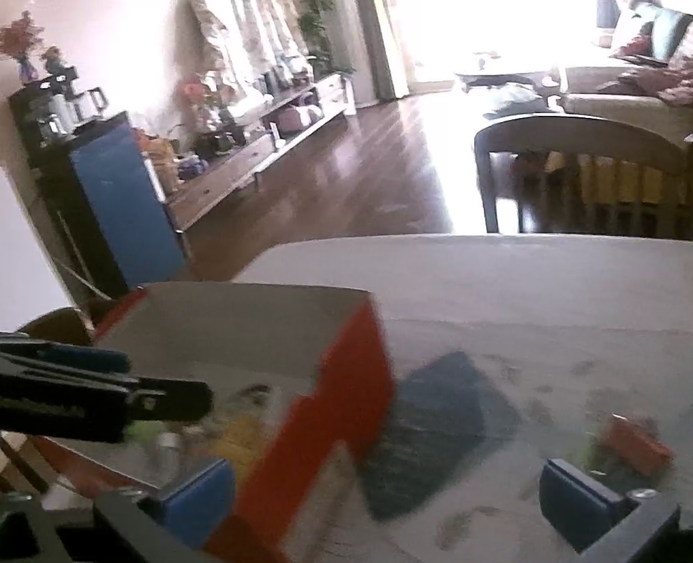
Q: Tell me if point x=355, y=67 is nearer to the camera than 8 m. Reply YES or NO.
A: YES
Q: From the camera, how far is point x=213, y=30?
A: 3.12 m
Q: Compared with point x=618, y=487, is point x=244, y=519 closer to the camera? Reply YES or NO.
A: YES
